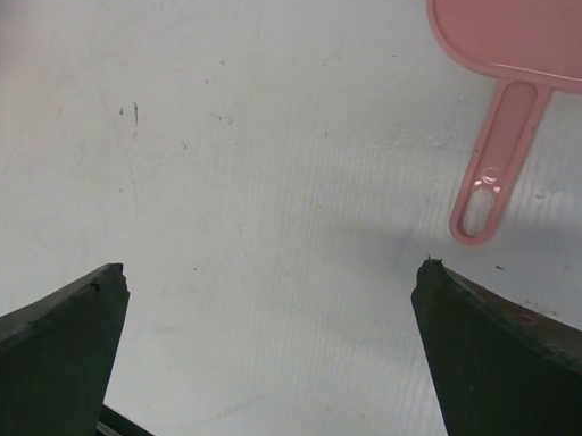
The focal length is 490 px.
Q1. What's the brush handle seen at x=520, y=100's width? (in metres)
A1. 0.023 metres wide.

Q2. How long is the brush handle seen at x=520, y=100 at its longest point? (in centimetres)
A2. It comes to about 8.0 centimetres.

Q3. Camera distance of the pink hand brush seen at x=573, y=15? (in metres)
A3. 0.213 metres, roughly.

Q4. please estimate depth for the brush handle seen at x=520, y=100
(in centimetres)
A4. The camera is 22.7 centimetres from the brush handle seen at x=520, y=100.

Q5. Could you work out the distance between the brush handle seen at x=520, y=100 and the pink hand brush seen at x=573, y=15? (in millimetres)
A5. It comes to 41 millimetres.

